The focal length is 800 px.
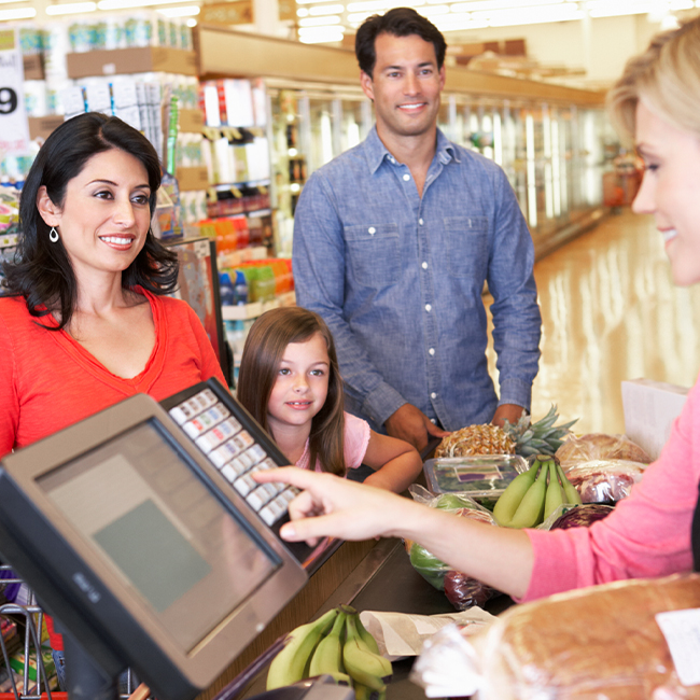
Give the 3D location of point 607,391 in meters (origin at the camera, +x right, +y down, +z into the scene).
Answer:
(1.82, 0.29, 5.65)

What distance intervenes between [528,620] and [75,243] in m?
1.37

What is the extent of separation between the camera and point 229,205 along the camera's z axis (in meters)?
5.64

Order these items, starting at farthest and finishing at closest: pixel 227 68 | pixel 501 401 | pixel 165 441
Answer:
pixel 227 68 → pixel 501 401 → pixel 165 441

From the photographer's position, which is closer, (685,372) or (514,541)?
(514,541)

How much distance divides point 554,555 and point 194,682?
623 mm

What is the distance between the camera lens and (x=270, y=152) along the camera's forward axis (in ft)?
19.3

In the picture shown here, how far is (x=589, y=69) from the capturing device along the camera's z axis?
20.0 m

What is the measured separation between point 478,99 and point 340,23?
3.32m

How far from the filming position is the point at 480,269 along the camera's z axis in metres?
2.72

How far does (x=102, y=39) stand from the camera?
13.2ft

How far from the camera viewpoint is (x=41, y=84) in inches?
159

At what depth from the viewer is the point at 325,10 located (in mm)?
13422

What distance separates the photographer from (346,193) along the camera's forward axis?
2.64 metres

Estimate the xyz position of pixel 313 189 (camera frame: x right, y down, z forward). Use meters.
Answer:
(-0.12, -0.53, 2.65)

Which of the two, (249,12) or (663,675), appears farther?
(249,12)

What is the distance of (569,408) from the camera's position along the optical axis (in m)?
5.36

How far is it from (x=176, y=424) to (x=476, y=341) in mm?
1993

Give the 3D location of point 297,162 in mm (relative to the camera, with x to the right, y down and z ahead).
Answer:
(-436, -1567, 6695)

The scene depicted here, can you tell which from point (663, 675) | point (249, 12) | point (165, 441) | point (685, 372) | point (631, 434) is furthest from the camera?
point (249, 12)

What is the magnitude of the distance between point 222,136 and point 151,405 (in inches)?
204

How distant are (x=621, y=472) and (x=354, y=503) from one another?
95 centimetres
